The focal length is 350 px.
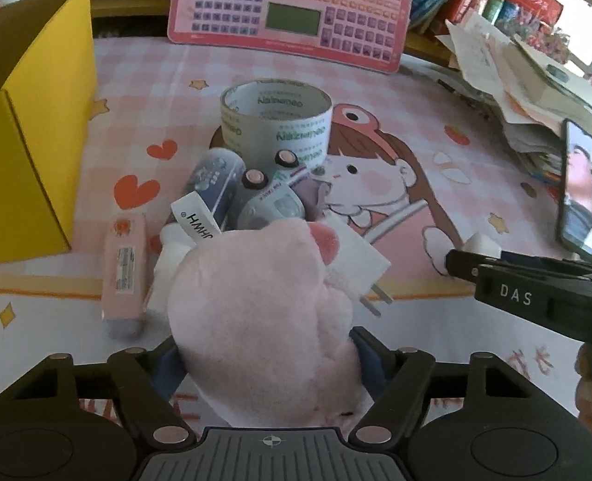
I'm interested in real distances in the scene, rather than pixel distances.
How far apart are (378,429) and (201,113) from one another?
11.74 inches

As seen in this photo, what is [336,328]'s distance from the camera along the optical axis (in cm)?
12.0

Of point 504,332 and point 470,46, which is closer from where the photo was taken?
point 504,332

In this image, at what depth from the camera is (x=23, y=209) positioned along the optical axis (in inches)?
5.70

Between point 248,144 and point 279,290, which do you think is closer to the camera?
point 279,290

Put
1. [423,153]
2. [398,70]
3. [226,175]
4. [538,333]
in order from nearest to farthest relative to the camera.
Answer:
[226,175]
[538,333]
[423,153]
[398,70]

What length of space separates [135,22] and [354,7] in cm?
32.1

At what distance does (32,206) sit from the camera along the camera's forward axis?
14.6cm

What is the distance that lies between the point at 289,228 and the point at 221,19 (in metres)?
0.38

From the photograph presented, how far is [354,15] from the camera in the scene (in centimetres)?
39.2

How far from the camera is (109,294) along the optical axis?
0.538 feet

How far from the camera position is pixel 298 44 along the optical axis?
0.40 metres

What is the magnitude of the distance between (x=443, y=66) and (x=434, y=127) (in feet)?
0.57

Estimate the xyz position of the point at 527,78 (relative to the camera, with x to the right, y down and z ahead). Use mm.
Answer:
(311, -216, 347)

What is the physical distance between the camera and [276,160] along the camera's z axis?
0.710 feet

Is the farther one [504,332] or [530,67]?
[530,67]

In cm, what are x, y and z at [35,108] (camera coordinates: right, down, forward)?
(-13.1, -7.0, 13.0)

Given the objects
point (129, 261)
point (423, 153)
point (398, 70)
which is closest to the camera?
point (129, 261)

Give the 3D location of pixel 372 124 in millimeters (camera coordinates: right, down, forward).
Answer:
(82, -122, 347)

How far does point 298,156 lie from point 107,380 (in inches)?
7.53

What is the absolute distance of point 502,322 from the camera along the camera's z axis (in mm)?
234

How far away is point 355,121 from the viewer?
1.119ft

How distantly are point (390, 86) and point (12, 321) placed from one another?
1.556 ft
